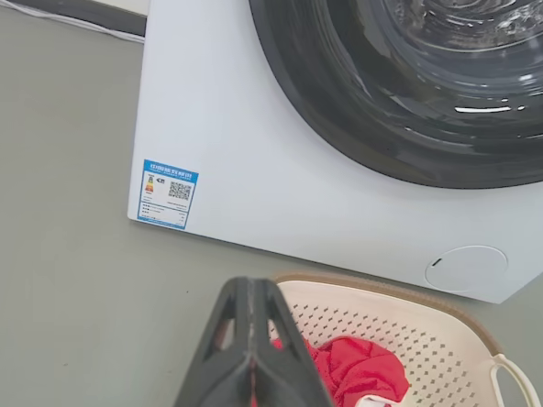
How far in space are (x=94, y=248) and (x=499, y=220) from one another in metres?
0.565

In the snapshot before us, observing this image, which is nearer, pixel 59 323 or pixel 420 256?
pixel 59 323

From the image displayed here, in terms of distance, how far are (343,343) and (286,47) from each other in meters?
0.364

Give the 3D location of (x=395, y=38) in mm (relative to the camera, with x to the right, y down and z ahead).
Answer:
(125, -166, 464)

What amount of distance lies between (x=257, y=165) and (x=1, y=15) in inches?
30.88

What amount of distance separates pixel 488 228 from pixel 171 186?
1.448 feet

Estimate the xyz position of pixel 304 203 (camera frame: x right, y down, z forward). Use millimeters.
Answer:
(44, 1, 617)

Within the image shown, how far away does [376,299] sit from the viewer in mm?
538

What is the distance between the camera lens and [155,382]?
0.531 meters

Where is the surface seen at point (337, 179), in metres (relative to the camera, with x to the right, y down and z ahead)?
(0.085, -0.031, 0.582)

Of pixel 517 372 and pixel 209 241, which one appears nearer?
pixel 517 372

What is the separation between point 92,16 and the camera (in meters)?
1.029

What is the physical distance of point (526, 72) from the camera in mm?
490

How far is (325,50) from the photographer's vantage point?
0.447m

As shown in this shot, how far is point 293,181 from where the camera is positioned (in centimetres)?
59.0

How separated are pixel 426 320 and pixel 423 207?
14.9 centimetres

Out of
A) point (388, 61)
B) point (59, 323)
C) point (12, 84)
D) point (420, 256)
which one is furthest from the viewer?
point (12, 84)

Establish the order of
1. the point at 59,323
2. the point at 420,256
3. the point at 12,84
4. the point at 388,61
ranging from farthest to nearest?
the point at 12,84, the point at 420,256, the point at 59,323, the point at 388,61

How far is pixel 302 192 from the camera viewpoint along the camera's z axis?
60.4 cm

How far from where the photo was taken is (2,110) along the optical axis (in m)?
0.771

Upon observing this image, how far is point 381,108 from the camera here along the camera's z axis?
0.489m

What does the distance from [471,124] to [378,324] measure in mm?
267
